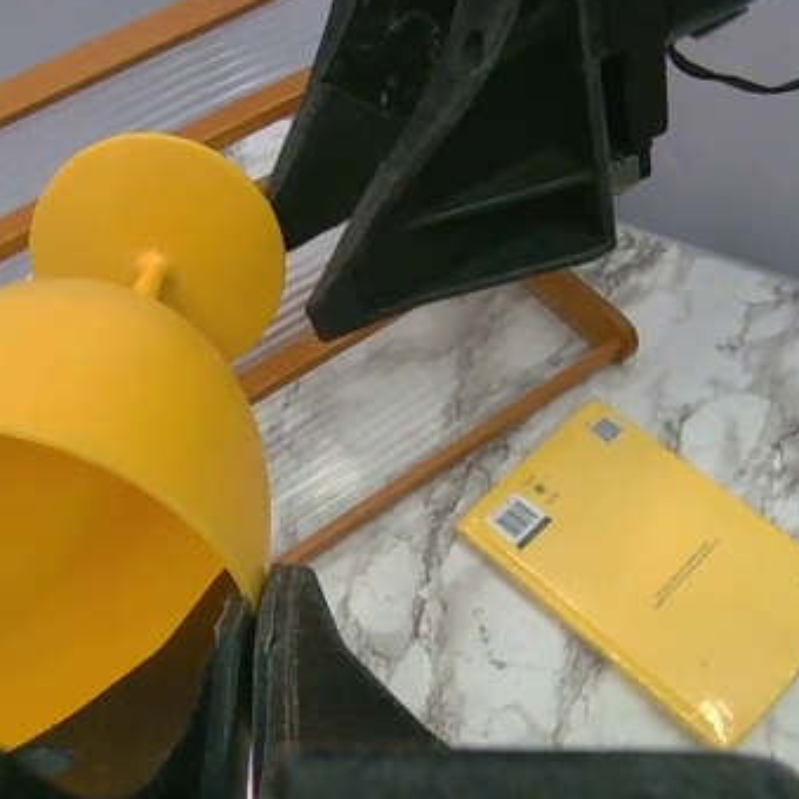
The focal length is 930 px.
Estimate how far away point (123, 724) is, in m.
0.08
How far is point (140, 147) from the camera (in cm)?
25.0
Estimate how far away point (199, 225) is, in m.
0.26
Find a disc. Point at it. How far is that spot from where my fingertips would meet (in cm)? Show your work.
Where the fingertips would meet: at (263, 587), depth ≈ 14.9 cm
Disc: at (135, 201), depth ≈ 25.8 cm
Forward = object depth - fingertip depth = 25.8 - 14.9 = 10.9 cm
Right of the fingertips ≈ -4.1 cm
Down from the fingertips ≈ -9.4 cm
Distance = sqrt(forward^2 + right^2 + down^2) = sqrt(10.9^2 + (-4.1)^2 + (-9.4)^2) = 15.0 cm
